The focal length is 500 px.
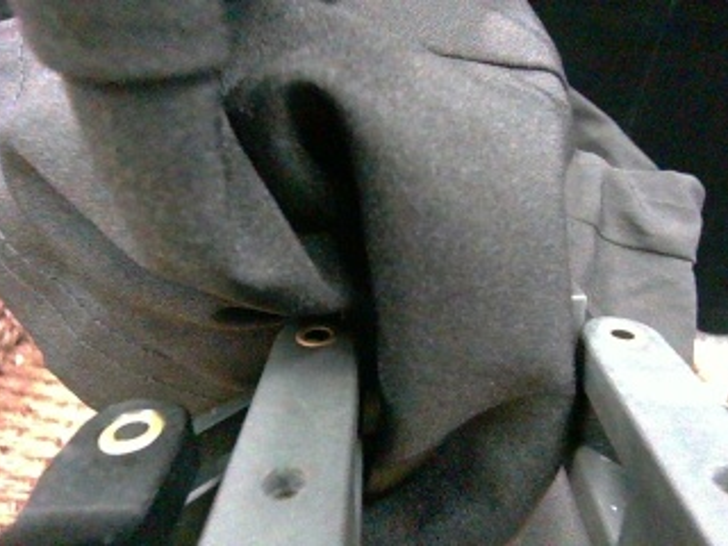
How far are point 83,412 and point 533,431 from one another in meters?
0.317

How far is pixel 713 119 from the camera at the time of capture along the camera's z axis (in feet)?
2.549

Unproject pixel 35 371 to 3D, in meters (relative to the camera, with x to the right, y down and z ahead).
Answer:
(-0.213, 0.065, 0.341)

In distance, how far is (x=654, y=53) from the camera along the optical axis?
0.766m

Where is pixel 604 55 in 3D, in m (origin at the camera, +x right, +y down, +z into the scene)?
(0.408, -0.370, 0.801)

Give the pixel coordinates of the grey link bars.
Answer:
[292, 453]

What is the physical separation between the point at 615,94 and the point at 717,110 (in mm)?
165

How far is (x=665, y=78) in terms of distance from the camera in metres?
0.778

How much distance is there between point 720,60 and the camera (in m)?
0.731

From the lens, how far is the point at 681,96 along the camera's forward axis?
0.782 meters

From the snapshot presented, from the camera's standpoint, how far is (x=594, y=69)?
2.684 feet

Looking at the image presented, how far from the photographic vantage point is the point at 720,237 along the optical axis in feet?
2.882

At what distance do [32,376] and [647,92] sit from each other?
3.013 ft

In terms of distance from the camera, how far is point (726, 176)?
81.3 cm
